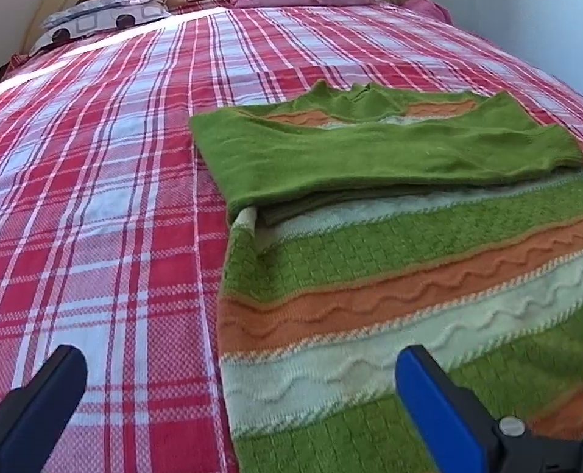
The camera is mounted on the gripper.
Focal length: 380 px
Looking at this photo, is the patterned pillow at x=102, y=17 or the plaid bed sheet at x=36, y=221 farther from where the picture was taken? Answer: The patterned pillow.
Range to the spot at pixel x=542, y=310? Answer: 18.7 centimeters.
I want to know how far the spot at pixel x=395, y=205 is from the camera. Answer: 26.7 centimeters.
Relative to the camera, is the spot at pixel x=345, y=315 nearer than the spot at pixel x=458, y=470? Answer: Nope.
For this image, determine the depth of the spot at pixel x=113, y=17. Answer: 114.6 centimeters.
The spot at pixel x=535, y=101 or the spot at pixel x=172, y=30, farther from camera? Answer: The spot at pixel x=172, y=30.
